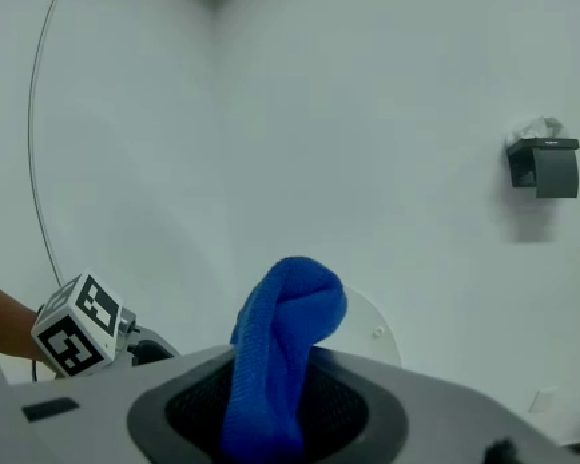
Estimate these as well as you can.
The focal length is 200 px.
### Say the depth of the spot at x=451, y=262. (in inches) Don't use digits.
eighteen inches

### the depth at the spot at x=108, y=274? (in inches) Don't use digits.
twenty inches

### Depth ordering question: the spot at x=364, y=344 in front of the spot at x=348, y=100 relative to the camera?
yes

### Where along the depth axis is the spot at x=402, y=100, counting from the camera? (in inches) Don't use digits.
nineteen inches

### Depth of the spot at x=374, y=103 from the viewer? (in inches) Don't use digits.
twenty-one inches

